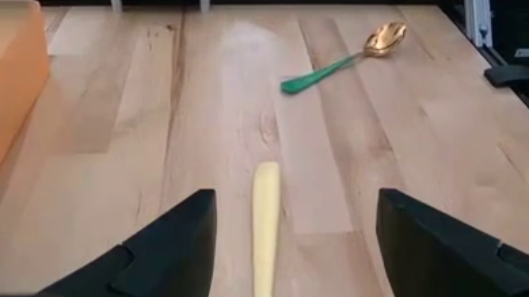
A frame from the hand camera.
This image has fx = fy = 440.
Euclidean distance, fingertips → the green-handled spoon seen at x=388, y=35? Tell me briefly. Estimated at 0.411 m.
What left-right shift would put the TCP in line with the knife seen at x=265, y=185? Tell me briefly. Should be 0.006 m to the left.
In gripper-forward terms, how far away is the knife seen at x=265, y=185 from the tips? Answer in a sentence. That'd be 0.190 m.
